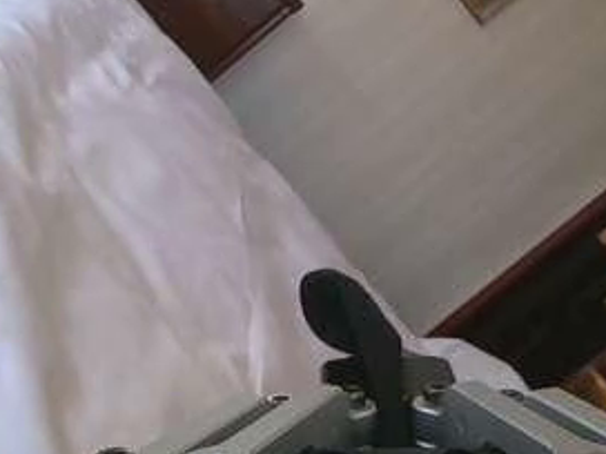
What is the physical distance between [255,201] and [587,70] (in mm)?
2913

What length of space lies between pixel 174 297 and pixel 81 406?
0.214 metres

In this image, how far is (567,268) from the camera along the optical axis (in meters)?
3.763

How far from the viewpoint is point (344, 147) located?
358.9cm

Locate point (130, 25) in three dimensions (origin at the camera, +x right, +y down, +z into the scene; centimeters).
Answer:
(-23.5, -27.7, 119.8)

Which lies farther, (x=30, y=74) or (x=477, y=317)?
(x=477, y=317)

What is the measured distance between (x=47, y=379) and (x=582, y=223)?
358.7 cm

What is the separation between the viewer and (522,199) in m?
3.781

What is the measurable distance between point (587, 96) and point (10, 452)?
11.909ft

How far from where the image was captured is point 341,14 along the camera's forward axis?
339.4 centimetres

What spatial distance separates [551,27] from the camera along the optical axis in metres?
3.527

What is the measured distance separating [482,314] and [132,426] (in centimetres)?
350.8

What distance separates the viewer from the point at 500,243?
3.839 metres

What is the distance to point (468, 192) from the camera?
3.734 meters

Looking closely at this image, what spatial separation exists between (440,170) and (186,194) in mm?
2978

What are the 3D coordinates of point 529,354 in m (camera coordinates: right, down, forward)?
(0.995, 0.559, 3.858)

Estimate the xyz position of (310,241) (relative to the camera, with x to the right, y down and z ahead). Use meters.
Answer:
(0.012, 0.019, 1.193)

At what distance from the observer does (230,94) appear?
3.445 m

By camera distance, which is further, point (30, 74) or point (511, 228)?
point (511, 228)

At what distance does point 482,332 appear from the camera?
383.1cm
